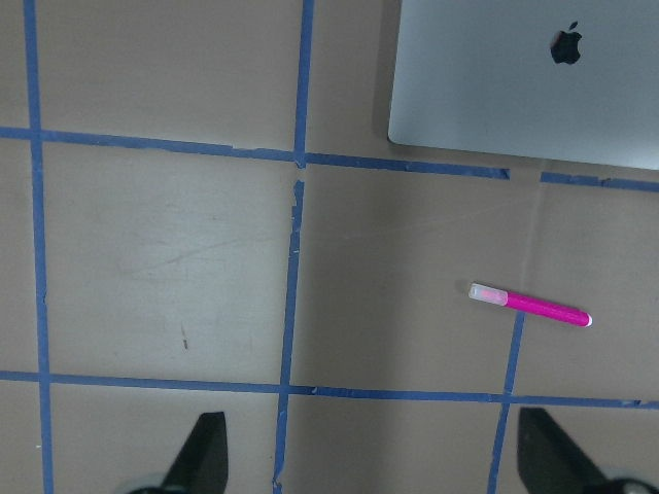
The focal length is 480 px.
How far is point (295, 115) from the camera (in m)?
0.446
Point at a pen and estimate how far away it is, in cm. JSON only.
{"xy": [529, 305], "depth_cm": 49.1}
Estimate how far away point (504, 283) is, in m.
0.494
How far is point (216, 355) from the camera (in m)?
0.490
